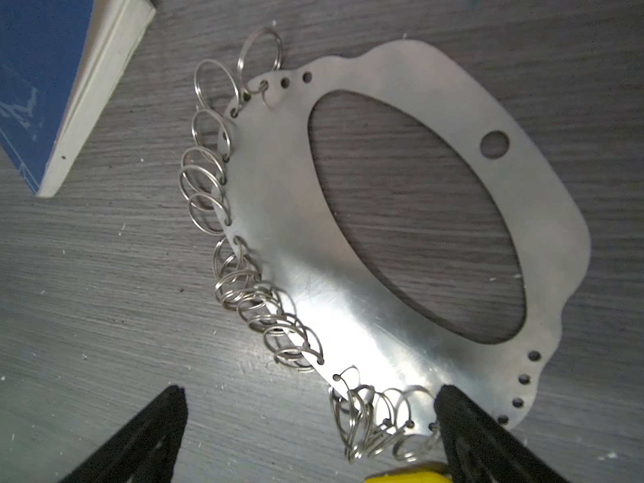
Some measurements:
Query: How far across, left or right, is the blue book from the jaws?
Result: 13.8 centimetres to the left.
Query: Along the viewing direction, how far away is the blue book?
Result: Approx. 13.7 centimetres.
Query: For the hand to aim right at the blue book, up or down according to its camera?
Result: Up.
